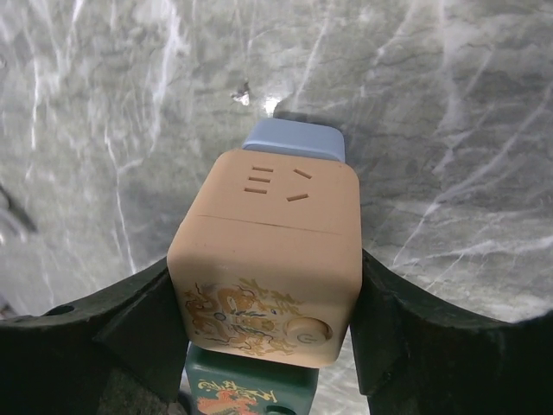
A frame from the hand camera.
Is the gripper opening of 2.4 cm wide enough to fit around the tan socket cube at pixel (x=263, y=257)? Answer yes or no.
No

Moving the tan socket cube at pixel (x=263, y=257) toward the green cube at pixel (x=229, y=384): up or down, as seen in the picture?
Down

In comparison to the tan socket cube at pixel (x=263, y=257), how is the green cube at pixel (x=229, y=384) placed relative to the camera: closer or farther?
Farther

